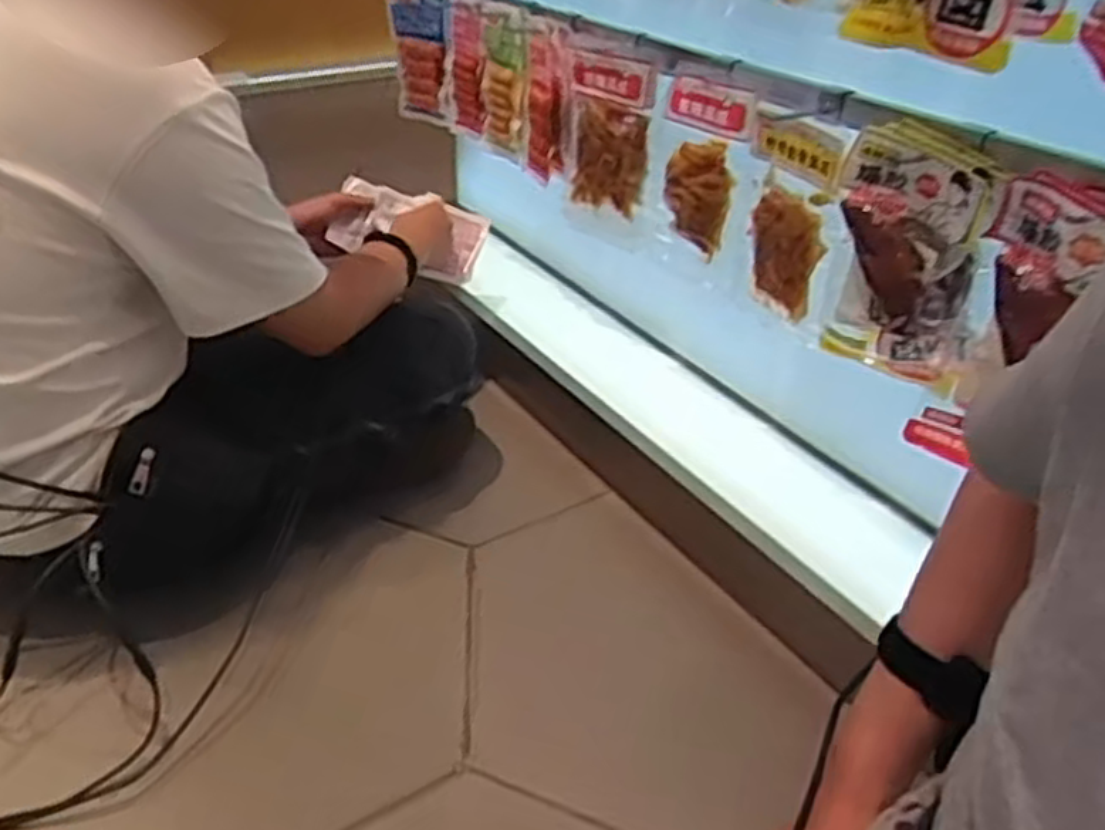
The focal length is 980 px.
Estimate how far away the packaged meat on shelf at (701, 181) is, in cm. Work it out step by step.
Edge pixels: (714, 79), (684, 254)
Physical size ≈ 20.6 cm
Size in pixels = √((714 - 684)² + (254 - 79)²) = 178 px
Distance from the camera = focal length × physical size / size in pixels = 980 × 20.6 / 178 = 113.4 cm
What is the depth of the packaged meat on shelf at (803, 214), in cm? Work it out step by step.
Edge pixels: (808, 115), (769, 307)
Physical size ≈ 20.3 cm
Size in pixels = √((808 - 769)² + (307 - 115)²) = 196 px
Distance from the camera = focal length × physical size / size in pixels = 980 × 20.3 / 196 = 101.5 cm
